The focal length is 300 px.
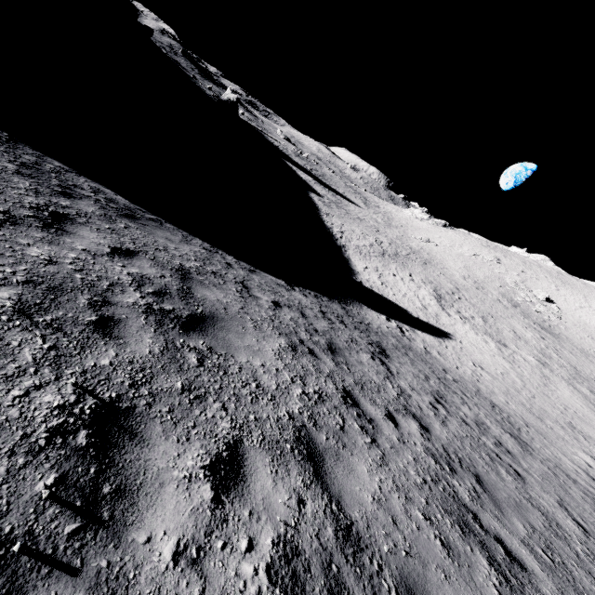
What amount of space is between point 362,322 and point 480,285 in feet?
133

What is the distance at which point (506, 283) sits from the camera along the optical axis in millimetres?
50844

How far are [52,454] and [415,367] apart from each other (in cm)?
1187

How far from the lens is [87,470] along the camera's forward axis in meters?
1.95

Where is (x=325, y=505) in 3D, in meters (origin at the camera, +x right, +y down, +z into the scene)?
(0.27, 2.00, 2.87)

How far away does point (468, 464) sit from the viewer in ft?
19.4

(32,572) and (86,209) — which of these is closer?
(32,572)

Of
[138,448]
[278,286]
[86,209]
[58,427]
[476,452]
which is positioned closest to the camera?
[58,427]

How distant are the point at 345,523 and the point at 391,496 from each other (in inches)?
41.3

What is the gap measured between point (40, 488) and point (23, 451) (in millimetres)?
270

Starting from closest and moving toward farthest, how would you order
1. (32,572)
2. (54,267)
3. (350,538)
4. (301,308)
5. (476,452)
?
(32,572) < (350,538) < (54,267) < (476,452) < (301,308)

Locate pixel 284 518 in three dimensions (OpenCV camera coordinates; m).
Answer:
(-0.11, 1.85, 2.49)

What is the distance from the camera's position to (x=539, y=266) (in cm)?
6106

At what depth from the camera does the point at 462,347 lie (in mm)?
21859

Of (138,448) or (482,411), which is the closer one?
(138,448)

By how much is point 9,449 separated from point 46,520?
50cm

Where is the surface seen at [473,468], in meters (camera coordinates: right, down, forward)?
(3.50, 3.39, 5.91)

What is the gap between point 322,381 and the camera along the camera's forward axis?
5402 mm

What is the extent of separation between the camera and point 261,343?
5.37 meters

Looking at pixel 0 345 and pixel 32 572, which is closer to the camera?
pixel 32 572

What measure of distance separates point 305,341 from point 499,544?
4.51 meters

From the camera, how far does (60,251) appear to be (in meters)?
3.94

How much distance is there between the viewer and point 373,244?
127 ft
